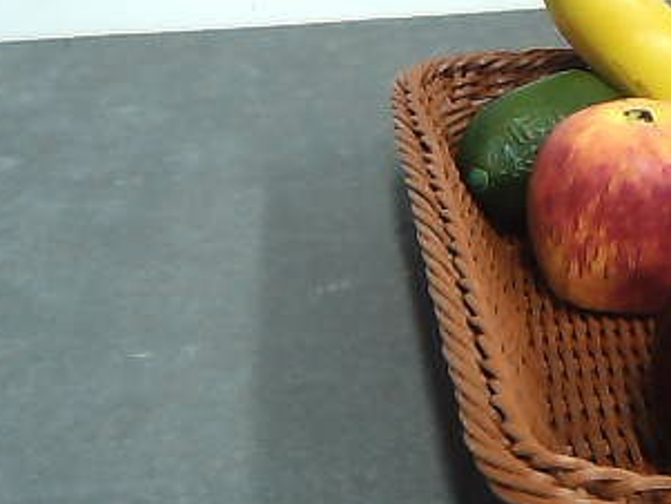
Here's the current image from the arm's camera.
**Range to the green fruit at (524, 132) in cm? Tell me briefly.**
That's 38.9 centimeters.

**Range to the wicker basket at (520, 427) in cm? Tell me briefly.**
That's 22.5 centimeters.

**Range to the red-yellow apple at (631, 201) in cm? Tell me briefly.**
That's 32.2 centimeters.

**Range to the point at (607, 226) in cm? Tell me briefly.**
That's 32.7 centimeters.

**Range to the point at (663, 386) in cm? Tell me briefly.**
That's 28.6 centimeters.

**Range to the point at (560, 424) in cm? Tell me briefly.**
That's 30.7 centimeters.

